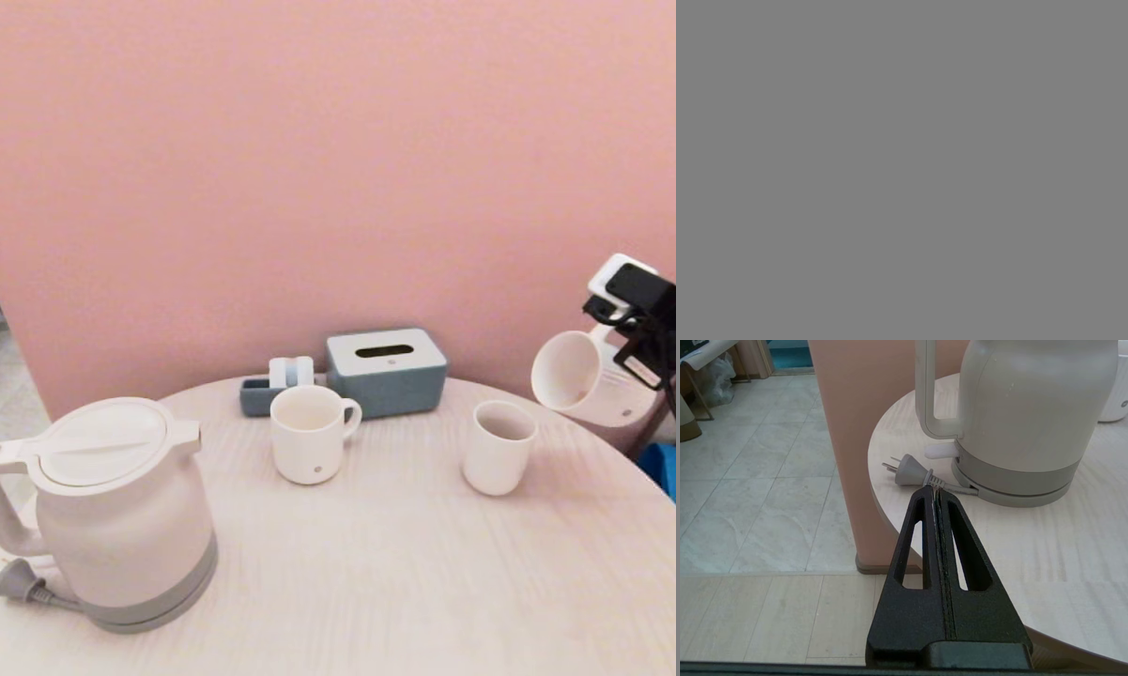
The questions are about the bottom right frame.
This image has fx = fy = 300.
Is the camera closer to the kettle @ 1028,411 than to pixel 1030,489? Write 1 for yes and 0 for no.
1
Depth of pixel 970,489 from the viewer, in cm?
33.9
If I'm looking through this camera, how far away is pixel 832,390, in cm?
69.1
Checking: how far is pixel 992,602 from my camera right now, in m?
0.081
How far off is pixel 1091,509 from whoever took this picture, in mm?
325
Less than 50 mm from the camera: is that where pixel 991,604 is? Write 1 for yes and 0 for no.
0
